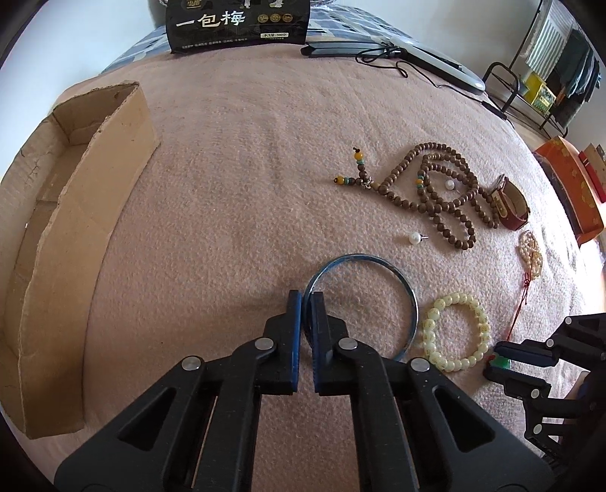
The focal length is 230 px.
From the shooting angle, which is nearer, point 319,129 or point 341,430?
point 341,430

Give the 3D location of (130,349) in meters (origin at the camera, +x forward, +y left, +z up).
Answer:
(0.098, 0.102, -0.066)

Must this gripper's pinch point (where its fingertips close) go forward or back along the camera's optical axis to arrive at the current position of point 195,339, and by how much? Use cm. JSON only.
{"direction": "back", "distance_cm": 2.3}

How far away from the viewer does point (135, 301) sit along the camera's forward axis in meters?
0.111

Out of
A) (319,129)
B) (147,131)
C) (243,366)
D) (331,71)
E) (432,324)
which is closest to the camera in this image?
(243,366)

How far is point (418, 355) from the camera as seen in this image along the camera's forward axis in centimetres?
11.4

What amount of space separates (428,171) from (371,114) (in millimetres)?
85

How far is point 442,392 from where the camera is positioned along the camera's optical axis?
51mm

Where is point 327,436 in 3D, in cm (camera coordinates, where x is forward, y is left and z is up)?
(9.1, -1.3, -10.5)

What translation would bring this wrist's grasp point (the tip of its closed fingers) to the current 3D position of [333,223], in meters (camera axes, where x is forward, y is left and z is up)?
(0.015, -0.019, 0.044)

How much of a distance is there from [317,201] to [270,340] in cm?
9.8

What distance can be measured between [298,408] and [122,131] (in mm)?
198

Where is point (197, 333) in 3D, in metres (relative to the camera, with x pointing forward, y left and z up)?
(0.109, 0.057, -0.051)

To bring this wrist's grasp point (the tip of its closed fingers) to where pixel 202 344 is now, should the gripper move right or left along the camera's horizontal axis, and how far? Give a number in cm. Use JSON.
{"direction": "left", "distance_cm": 5.3}

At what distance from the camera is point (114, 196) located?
0.393 feet

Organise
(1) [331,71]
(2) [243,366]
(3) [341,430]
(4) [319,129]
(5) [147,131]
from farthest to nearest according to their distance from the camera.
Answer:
1. (1) [331,71]
2. (4) [319,129]
3. (5) [147,131]
4. (3) [341,430]
5. (2) [243,366]

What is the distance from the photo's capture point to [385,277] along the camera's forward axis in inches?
5.26

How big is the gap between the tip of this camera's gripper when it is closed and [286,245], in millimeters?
33

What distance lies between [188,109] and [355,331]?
243mm

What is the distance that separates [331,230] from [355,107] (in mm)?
153

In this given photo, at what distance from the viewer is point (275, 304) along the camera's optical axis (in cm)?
12.1

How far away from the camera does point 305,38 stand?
29.1cm

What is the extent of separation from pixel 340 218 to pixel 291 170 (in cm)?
5.0

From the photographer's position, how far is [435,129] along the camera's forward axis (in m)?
0.217

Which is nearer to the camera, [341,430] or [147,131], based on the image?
[341,430]

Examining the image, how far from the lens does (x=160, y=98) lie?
0.658 ft
